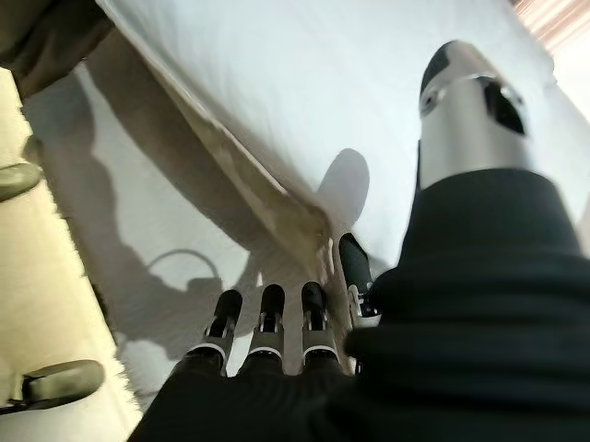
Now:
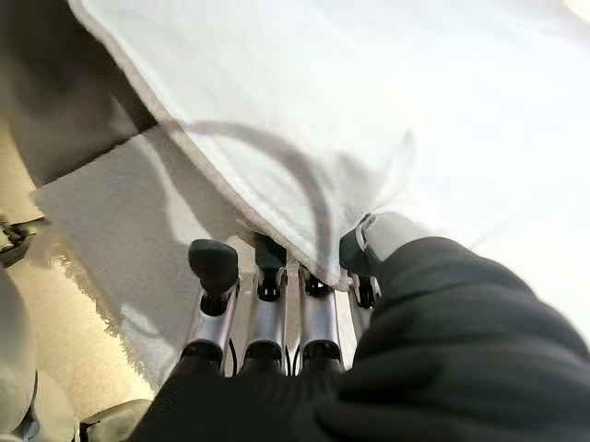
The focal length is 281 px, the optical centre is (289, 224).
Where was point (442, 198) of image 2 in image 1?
[293, 86]
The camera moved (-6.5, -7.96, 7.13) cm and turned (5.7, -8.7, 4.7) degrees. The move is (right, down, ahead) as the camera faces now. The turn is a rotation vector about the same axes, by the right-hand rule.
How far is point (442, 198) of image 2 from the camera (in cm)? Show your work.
In image 1: (293, 86)
Lens distortion: small
With the camera's turn undone = (293, 86) rotated by (-5.7, 8.7, -4.7) degrees = (325, 116)
Shift in x = 325 − 442 = -117 px
Pixels from centre = 325 − 289 = 36 px
Depth = (focal length × move right − pixels from centre × move ahead) ÷ shift = (281 × (-6.5) − 36 × 7.13) ÷ (-117) = (-1826.5 − 256.68) ÷ (-117) = -2083.18 ÷ (-117) = 17.8 cm
